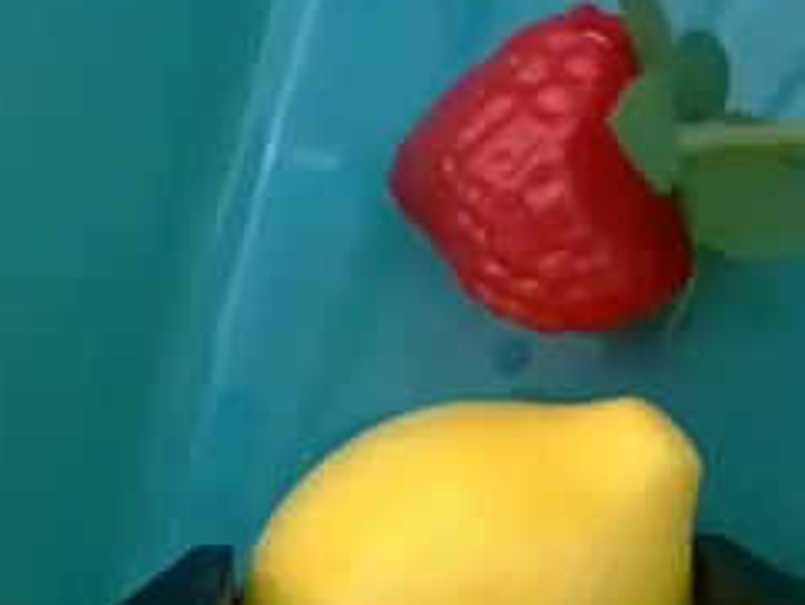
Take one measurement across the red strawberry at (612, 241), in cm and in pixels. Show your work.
True span ≈ 3.1 cm
Edge pixels: (548, 330), (726, 84)
Apparent span = √((726 - 548)² + (330 - 84)²) = 304 px
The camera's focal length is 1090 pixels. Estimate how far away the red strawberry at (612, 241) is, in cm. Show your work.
Depth = focal length · true span / apparent span = 1090 · 3.1 / 304 = 11.1 cm
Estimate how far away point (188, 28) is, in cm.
12.6
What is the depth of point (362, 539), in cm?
9.5
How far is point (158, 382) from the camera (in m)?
0.136
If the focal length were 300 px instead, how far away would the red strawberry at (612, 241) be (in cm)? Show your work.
Depth = focal length · true span / apparent span = 300 · 3.1 / 304 = 3.1 cm
